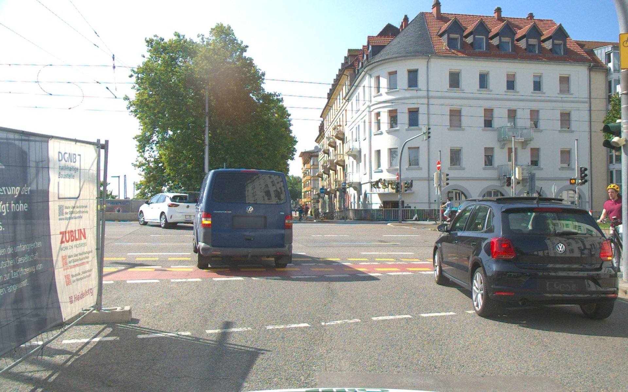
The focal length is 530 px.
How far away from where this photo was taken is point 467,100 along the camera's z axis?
48447mm

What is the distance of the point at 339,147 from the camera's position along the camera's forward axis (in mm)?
75858

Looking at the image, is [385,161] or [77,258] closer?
[77,258]

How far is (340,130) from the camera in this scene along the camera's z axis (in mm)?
70405

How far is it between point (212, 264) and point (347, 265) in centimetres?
313

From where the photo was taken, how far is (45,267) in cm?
480

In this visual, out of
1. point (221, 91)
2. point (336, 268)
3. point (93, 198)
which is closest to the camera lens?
point (93, 198)

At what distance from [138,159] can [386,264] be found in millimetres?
40852

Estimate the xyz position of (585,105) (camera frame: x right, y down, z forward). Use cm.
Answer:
(2554, -799, 5071)

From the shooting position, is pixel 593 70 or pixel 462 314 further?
pixel 593 70

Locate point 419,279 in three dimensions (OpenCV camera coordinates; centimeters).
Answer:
(184, 151, 968)

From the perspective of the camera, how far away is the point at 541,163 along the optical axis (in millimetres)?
49855

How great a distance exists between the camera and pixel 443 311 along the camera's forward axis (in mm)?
7060

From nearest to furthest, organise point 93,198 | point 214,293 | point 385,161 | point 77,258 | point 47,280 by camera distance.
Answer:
point 47,280 < point 77,258 < point 93,198 < point 214,293 < point 385,161

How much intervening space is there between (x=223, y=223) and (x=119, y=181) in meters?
44.4

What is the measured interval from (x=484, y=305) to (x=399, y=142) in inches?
1675

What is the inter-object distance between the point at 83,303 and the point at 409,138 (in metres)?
44.3

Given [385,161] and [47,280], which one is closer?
[47,280]

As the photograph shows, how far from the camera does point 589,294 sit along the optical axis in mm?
6079

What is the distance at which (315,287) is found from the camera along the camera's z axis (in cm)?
860

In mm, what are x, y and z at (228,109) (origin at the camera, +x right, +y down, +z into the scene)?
(-7699, -6742, 44694)

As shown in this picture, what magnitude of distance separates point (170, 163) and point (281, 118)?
15.9 meters

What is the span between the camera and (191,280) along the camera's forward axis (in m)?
9.08
